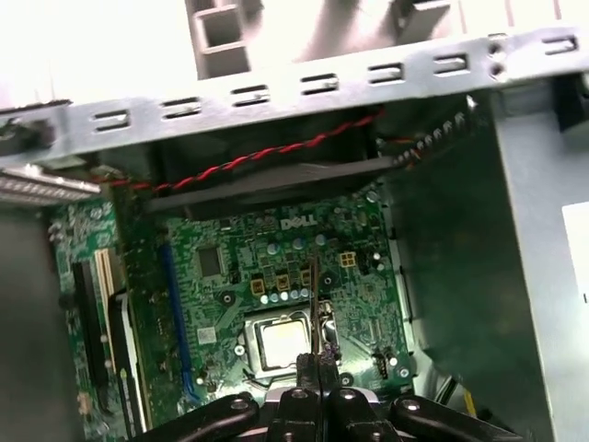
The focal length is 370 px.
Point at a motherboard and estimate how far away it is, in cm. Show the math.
Location: (222, 290)
Endpoints: (68, 322), (392, 268)
Apparent size = √((392 − 68)² + (322 − 268)²) = 328 px
Real size ≈ 24.2 cm
Distance = focal length × real size / apparent size = 370 × 24.2 / 328 = 27.3 cm
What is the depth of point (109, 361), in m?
0.253
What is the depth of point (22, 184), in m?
0.185
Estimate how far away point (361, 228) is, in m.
0.272
